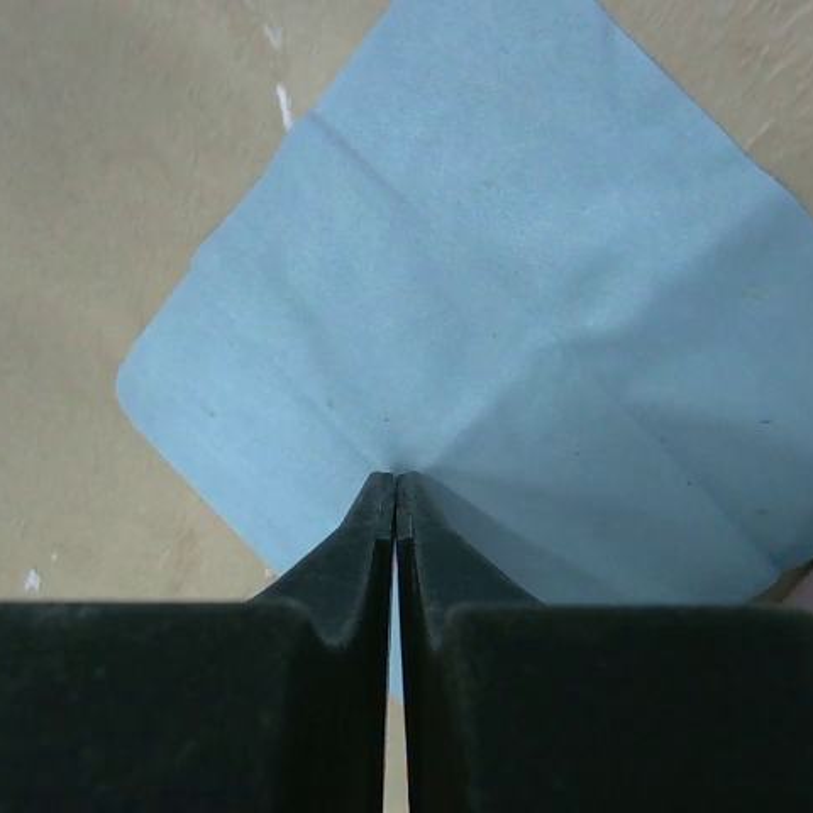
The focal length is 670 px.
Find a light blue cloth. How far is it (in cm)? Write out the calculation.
Location: (503, 275)
Endpoints: (284, 139), (750, 596)
Apparent size = sqrt((750 - 284)^2 + (596 - 139)^2) = 653 px
True size: about 13.6 cm
Distance = focal length * true size / apparent size = 670 * 13.6 / 653 = 14.0 cm
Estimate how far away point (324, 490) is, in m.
0.159
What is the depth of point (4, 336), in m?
0.173
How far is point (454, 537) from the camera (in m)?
0.103
